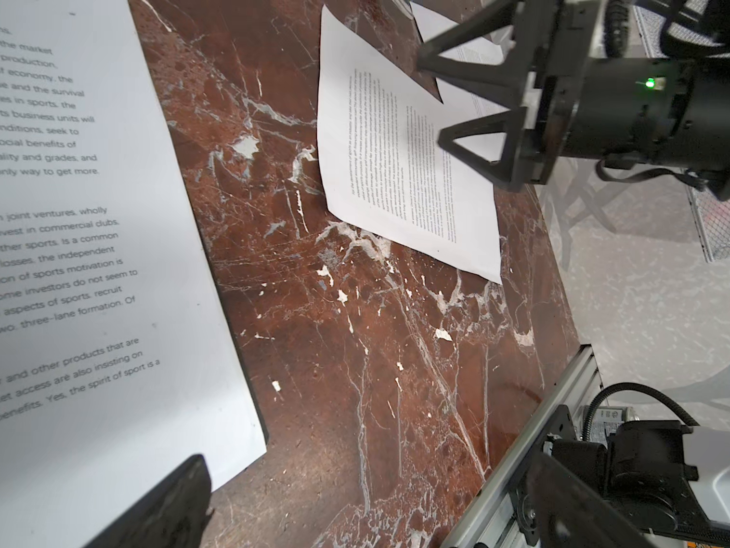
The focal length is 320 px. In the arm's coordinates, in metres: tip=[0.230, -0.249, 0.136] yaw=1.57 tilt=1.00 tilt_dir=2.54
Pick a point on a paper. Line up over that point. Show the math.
Paper: at (76, 378)
Going straight down, the gripper lands at: (220, 438)
Gap right in the image ≈ -0.067 m
Gap up in the image ≈ 0.029 m
Image right, in the arm's axes = (cos(yaw), sin(yaw)) = (cos(1.57), sin(1.57)) = (0.001, 1.000)
Image up, in the arm's axes = (-sin(yaw), cos(yaw)) = (-1.000, 0.001)
Move = gap right * image right + gap up * image up = -0.067 * (0.001, 1.000) + 0.029 * (-1.000, 0.001) = (-0.029, -0.067) m
Goal = tip + move = (0.230, -0.249) + (-0.029, -0.067) = (0.201, -0.316) m
Length of the move = sqrt((-0.029)^2 + (-0.067)^2) = 0.073 m
Lined up before moving (within 0.02 m)? 0.073 >= 0.02, so no
